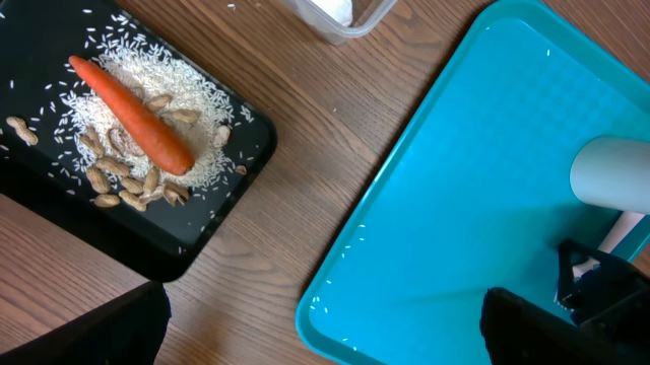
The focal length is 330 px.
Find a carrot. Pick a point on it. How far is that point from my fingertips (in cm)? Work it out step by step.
Where the fingertips would meet: at (323, 300), depth ≈ 9.5 cm
Carrot: at (156, 140), depth ≈ 27.7 cm
Forward = object depth − fingertip depth = 27.7 − 9.5 = 18.2 cm
Right of the fingertips ≈ -14.2 cm
Down from the fingertips ≈ -7.0 cm
Total distance = √(forward² + right² + down²) = √(18.2² + (-14.2)² + (-7.0)²) = 24.1 cm
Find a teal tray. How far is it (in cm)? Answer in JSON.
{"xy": [465, 214], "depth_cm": 35.1}
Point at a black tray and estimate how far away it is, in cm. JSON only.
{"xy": [154, 239], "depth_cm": 32.8}
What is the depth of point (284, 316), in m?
0.36
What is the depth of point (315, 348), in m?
0.35
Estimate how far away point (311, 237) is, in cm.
34.5
